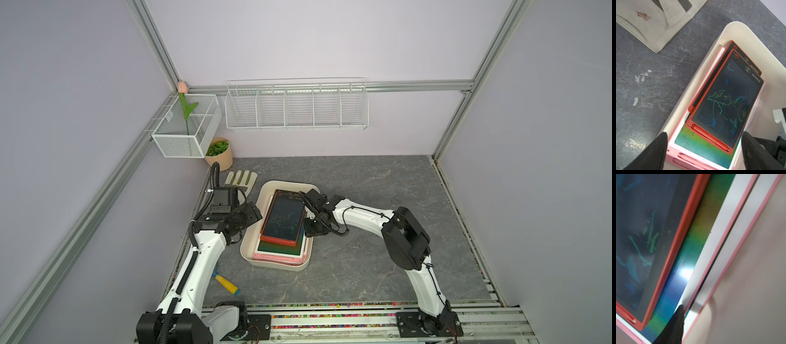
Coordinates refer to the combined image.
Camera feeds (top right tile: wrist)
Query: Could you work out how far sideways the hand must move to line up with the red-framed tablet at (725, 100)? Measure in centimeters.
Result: 5.4 centimeters to the right.
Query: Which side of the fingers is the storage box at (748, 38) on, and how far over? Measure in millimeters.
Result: 115 millimeters to the right.
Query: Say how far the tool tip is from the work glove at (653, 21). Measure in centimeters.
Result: 25.2 centimeters.
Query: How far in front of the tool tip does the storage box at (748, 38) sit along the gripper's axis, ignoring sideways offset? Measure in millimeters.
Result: 193 millimeters.
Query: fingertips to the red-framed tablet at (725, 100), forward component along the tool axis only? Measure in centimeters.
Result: 11.9 centimeters.
